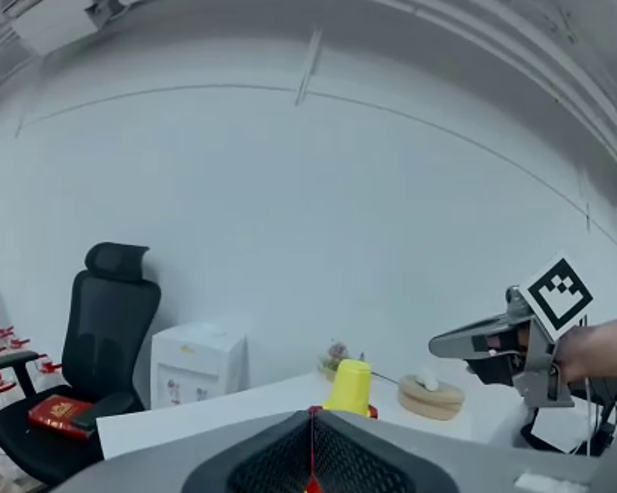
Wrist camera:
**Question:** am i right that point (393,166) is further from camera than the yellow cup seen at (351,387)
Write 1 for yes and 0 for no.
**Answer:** 1

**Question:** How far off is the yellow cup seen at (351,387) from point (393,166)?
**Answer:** 1165mm

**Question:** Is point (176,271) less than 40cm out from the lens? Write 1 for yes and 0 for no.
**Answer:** 0

